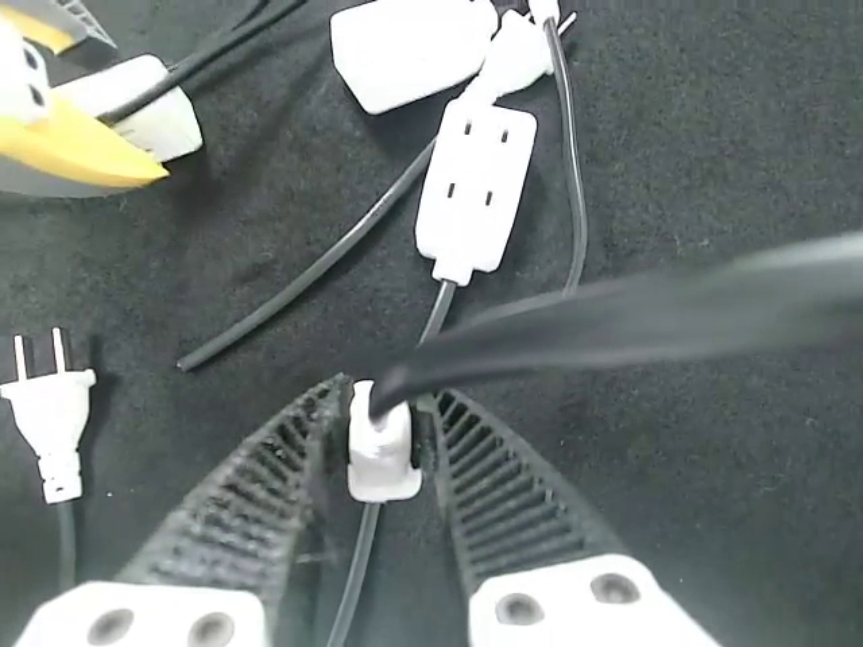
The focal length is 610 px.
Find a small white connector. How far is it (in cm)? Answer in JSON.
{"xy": [382, 475], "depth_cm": 12.4}
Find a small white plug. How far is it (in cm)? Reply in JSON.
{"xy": [49, 403], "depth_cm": 18.8}
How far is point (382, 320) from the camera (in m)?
0.198
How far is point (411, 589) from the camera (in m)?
0.176
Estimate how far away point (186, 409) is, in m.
0.194
